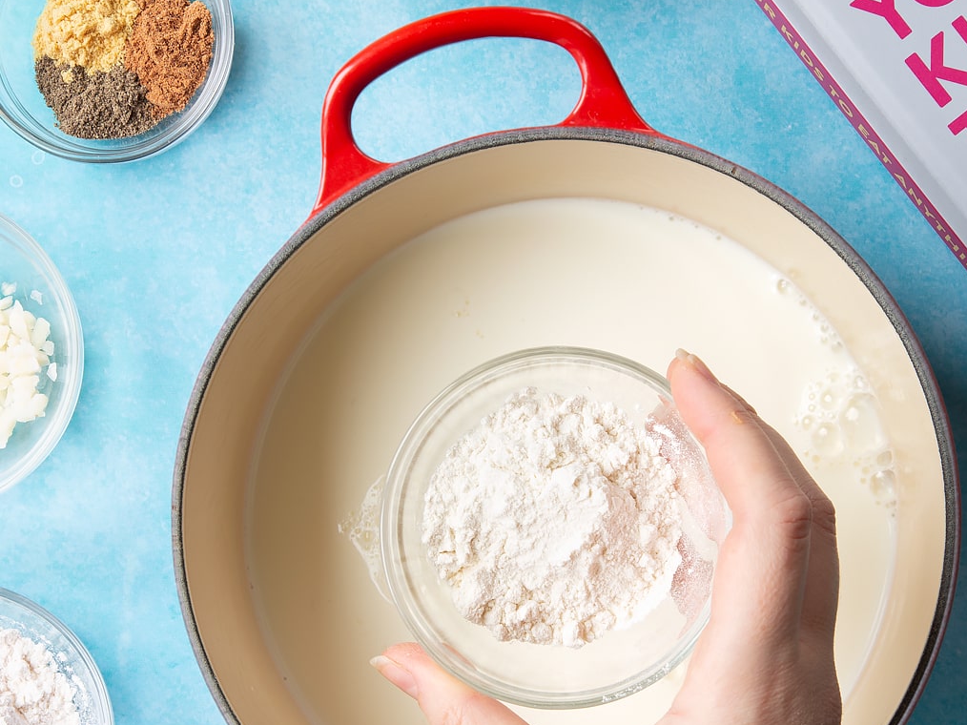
the clear glass bowl of flour @ column 553, row 658 breadth (centimetres):
11.0
